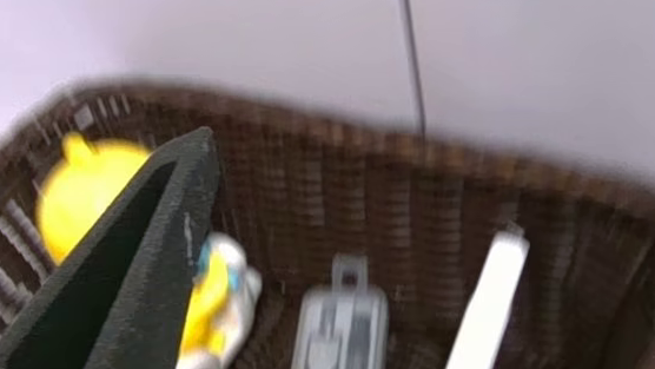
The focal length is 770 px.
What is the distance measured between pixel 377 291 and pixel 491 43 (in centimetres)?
13.3

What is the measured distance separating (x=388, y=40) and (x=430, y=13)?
0.078 ft

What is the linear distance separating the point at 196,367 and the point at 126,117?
5.03 inches

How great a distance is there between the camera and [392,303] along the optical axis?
345 millimetres

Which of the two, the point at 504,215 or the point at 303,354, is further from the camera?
the point at 303,354

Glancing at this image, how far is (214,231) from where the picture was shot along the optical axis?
38.8cm

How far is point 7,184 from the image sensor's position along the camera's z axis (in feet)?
1.143

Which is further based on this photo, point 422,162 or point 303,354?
point 303,354

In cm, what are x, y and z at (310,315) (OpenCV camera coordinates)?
(-0.7, 5.5, 32.7)

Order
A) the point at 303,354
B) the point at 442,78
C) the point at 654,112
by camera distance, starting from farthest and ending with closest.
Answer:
the point at 303,354
the point at 442,78
the point at 654,112

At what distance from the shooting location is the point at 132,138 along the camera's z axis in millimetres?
379

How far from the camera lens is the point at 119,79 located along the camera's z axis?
15.61 inches

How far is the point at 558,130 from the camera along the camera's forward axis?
0.891 ft

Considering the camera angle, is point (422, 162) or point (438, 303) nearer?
point (422, 162)

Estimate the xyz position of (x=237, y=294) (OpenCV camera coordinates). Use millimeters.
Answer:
(-39, 48, 342)

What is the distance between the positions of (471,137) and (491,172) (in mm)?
22

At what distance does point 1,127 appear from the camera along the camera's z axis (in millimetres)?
502

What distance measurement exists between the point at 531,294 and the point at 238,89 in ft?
0.520

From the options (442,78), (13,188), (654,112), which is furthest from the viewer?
(13,188)

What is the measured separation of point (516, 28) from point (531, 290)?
108mm

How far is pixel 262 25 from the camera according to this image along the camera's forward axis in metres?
0.317

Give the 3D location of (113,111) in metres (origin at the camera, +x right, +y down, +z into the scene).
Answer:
(-0.101, -0.035, 0.376)

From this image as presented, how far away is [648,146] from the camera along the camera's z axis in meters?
0.255
